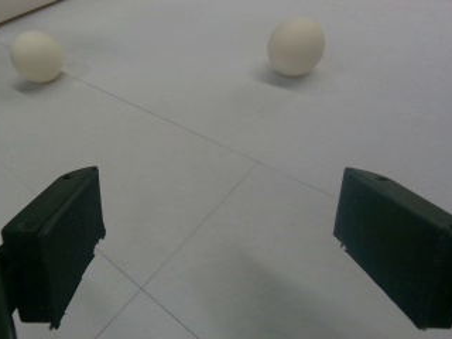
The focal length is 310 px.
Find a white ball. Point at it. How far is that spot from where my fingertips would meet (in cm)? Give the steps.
Where the fingertips would meet: pixel (214, 192), depth ≈ 11.2 cm
White ball: pixel (297, 43), depth ≈ 20.6 cm
Forward = object depth - fingertip depth = 20.6 - 11.2 = 9.4 cm
Right of the fingertips ≈ 6.4 cm
Down from the fingertips ≈ -9.4 cm
Total distance = √(forward² + right² + down²) = √(9.4² + 6.4² + (-9.4)²) = 14.8 cm
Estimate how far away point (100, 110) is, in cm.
22.5
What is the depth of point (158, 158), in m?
0.18
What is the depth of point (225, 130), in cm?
19.7
